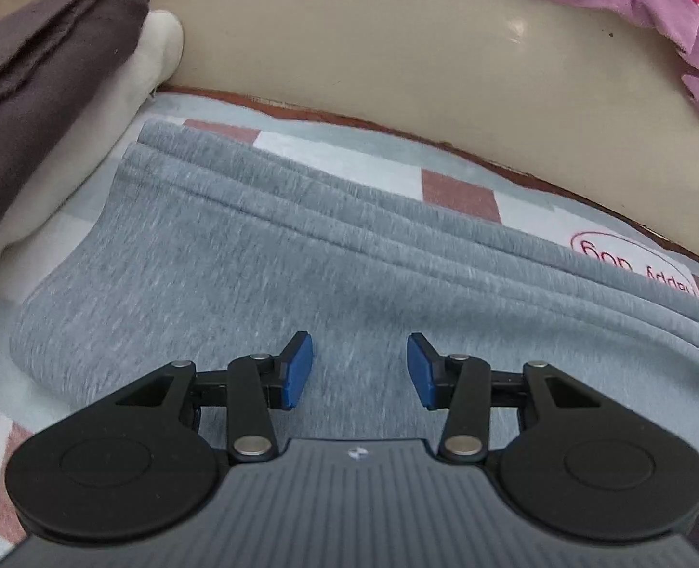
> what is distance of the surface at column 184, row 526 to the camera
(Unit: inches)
~1.6 in
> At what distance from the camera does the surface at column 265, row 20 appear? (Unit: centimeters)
~24.8 cm
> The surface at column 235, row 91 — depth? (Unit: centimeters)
~30.7 cm
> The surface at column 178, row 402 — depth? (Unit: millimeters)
~78 mm
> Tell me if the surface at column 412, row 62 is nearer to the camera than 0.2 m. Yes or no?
no
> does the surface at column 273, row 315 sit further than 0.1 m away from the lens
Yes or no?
yes
